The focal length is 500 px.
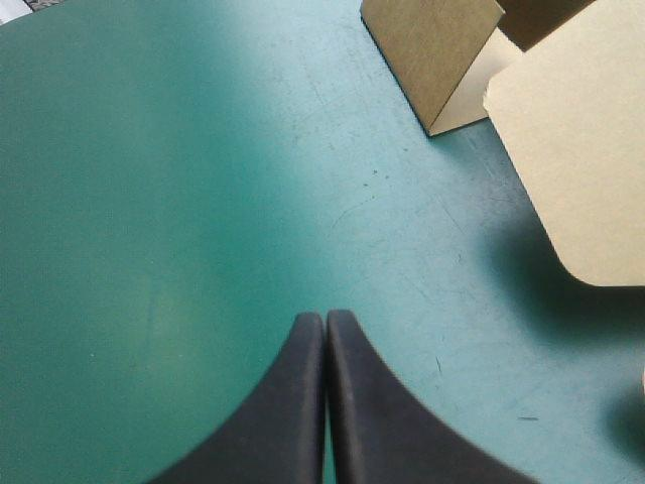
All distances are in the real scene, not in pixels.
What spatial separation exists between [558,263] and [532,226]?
2.9 centimetres

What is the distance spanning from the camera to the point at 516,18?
432 mm

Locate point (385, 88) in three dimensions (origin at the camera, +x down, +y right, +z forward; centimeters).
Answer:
(-10.9, 5.6, 42.2)

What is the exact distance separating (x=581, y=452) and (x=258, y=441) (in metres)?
0.239

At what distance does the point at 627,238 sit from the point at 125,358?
0.973ft

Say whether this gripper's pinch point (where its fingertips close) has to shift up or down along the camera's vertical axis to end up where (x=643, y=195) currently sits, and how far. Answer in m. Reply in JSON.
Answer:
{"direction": "up", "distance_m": 0.041}

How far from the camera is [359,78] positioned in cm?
43.7

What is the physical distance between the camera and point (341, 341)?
99 mm

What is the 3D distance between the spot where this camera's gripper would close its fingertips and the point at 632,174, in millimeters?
179

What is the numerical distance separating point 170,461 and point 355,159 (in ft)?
0.774

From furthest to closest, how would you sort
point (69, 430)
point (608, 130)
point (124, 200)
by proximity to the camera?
point (124, 200), point (69, 430), point (608, 130)

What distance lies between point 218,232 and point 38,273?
5.73 inches

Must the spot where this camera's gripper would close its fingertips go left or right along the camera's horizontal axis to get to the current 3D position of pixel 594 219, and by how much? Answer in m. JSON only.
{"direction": "right", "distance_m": 0.127}

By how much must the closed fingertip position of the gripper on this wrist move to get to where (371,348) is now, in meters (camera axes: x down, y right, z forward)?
(-0.006, 0.009, -0.023)

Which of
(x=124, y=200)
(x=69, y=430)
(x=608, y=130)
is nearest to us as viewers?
(x=608, y=130)

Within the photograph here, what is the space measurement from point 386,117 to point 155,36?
296 mm

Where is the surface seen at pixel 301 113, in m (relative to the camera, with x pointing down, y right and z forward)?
(-0.089, -0.014, 0.427)

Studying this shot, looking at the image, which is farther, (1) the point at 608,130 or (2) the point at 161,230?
(2) the point at 161,230

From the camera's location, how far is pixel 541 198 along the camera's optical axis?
254mm

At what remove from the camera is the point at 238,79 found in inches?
18.63

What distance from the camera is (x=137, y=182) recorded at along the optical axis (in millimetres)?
422

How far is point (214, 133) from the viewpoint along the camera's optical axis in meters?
0.436

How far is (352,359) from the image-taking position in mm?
92

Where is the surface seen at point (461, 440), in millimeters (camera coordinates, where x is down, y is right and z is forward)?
(30, 19, 67)

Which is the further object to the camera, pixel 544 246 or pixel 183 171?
pixel 183 171

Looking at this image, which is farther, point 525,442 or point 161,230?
point 161,230

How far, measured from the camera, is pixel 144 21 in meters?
0.569
